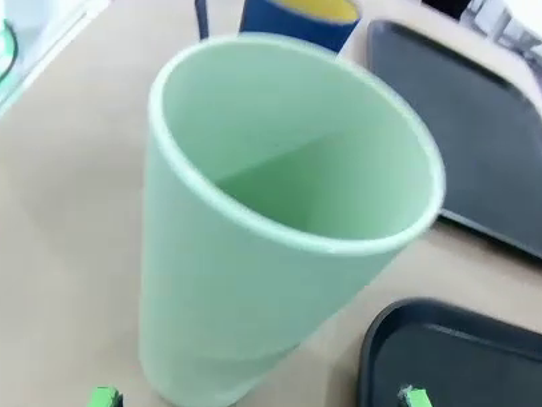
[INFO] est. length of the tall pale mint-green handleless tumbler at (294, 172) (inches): 4.4
